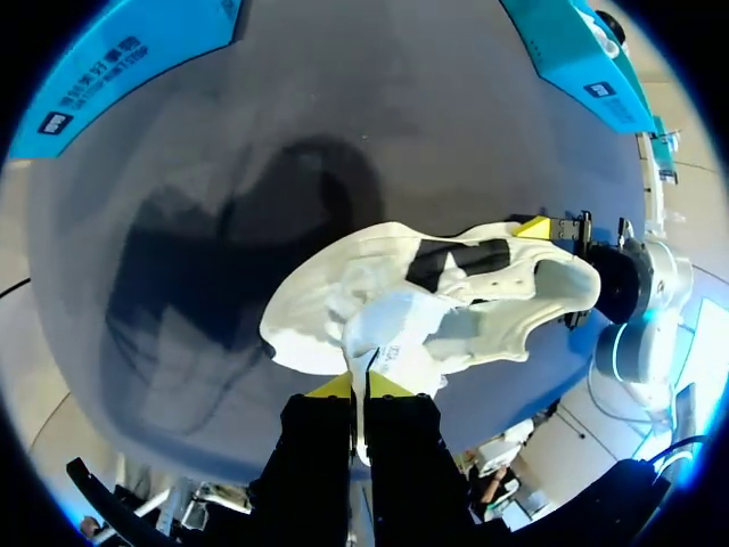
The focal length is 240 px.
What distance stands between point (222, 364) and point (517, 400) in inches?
18.35

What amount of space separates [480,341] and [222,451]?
38.2 centimetres

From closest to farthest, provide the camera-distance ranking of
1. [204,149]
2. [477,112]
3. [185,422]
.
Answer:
[204,149]
[477,112]
[185,422]

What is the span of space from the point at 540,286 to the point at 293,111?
0.291 metres

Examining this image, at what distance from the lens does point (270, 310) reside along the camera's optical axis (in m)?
0.163

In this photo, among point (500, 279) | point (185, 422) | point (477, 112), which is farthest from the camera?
point (185, 422)

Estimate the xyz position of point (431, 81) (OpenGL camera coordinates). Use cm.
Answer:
(7.0, 20.1, -17.7)

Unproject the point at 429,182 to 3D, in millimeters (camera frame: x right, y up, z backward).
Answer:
(63, 90, -206)

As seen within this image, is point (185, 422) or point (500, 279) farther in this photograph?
point (185, 422)

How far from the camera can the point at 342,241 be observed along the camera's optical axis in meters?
0.188

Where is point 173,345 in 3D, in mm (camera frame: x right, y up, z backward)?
(-211, -75, -201)

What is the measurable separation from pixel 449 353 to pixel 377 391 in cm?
9.2

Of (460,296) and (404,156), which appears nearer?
(460,296)

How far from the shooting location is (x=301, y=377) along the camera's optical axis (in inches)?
9.25

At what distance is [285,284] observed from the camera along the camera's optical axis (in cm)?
16.6

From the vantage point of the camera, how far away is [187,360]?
0.208 metres

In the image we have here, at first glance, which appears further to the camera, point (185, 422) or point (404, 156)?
point (185, 422)

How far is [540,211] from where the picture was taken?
236 millimetres

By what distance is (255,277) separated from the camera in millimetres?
201

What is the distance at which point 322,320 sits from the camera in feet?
0.529

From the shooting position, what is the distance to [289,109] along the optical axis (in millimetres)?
167

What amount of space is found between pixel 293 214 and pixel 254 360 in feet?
0.495

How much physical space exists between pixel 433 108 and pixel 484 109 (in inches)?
2.72
